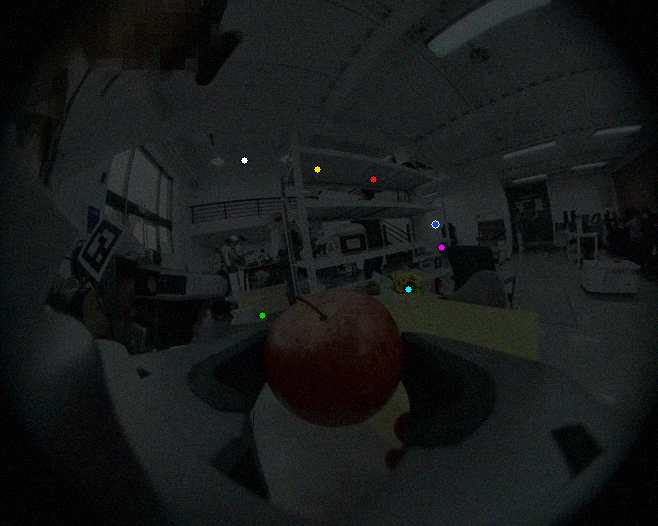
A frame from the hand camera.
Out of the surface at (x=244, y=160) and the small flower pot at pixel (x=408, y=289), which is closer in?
small flower pot at pixel (x=408, y=289)
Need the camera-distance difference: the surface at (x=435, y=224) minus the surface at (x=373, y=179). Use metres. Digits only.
3.37
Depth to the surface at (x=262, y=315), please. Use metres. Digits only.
2.09
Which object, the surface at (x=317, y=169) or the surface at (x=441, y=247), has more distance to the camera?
surface at (x=441, y=247)
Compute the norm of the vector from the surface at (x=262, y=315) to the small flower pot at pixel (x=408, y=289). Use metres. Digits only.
2.08
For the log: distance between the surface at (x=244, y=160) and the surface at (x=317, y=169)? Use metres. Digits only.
6.37
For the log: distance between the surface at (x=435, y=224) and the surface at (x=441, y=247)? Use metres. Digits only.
0.98
